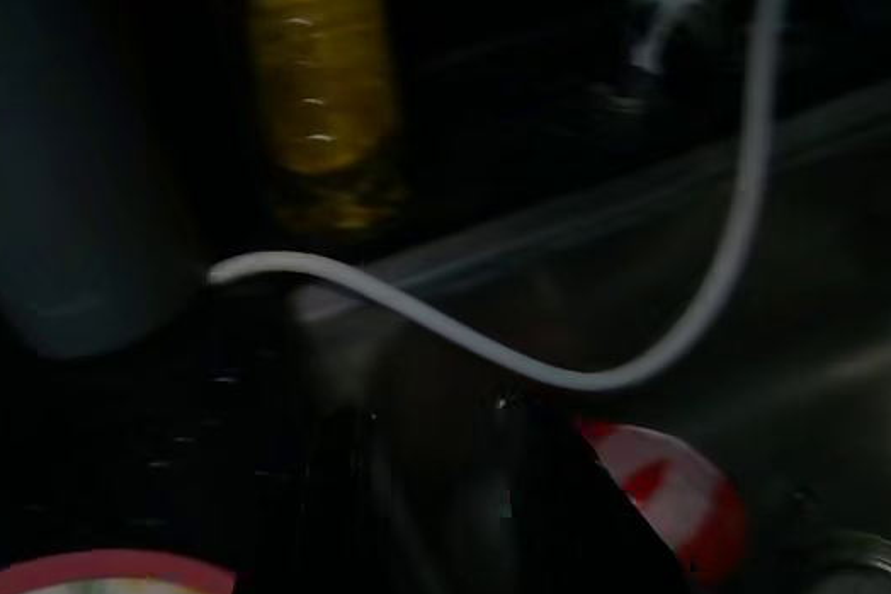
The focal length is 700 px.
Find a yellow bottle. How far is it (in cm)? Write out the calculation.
Position in the image: (320, 55)
Endpoints: (258, 85), (388, 66)
Apparent span = sqrt((388 - 258)^2 + (85 - 66)^2) = 131 px
Actual span ≈ 7.3 cm
Depth = focal length * actual span / apparent span = 700 * 7.3 / 131 = 39.0 cm
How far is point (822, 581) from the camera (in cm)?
40.7
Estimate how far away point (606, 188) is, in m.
0.42
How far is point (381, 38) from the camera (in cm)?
37.9
